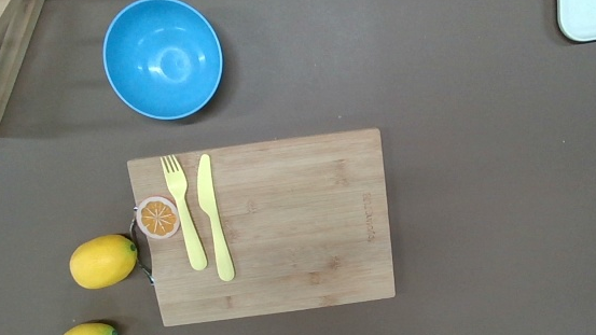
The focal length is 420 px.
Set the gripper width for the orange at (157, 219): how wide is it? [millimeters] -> 55 mm.
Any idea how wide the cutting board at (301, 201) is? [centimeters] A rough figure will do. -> 32 cm.
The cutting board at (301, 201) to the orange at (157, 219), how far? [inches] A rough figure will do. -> 7 in.
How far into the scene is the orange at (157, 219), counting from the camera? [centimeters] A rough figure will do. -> 55 cm.
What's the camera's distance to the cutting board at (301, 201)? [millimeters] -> 554 mm.
